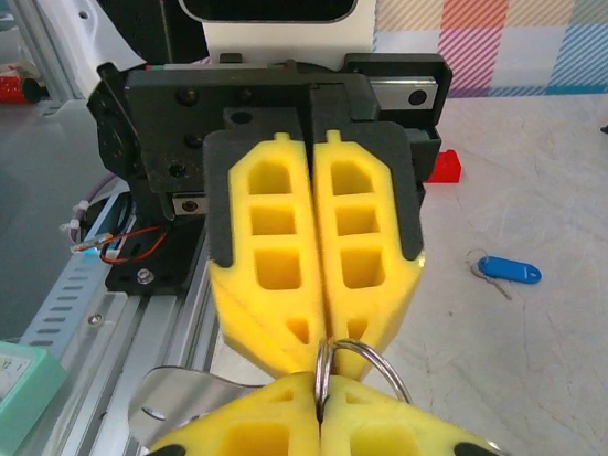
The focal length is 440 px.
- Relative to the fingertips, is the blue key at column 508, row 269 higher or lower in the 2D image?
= higher
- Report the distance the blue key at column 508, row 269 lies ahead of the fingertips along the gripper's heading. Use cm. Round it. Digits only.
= 24
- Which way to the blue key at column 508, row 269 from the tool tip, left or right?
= right
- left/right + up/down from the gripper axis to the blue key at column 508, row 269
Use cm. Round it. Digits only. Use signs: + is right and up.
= [16, -11]
